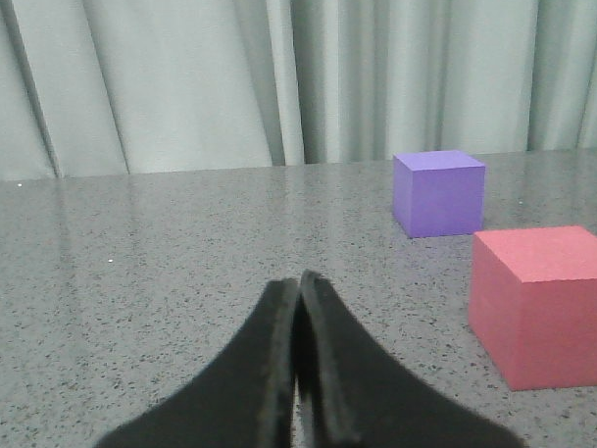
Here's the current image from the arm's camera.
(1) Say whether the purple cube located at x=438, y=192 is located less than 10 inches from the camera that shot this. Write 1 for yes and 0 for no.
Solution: 0
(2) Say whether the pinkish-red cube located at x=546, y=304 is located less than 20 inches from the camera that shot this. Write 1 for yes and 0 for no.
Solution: 1
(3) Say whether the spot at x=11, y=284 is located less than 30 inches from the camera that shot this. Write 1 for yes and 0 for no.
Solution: 1
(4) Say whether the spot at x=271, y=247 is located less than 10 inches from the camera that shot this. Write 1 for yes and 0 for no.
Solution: 0
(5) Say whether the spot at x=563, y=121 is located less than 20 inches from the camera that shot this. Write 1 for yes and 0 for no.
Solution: 0
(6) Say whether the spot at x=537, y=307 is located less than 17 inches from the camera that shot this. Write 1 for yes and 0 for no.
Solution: 1
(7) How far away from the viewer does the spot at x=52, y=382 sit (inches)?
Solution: 10.3 inches.
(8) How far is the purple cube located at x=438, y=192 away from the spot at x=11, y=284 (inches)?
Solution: 13.5 inches.
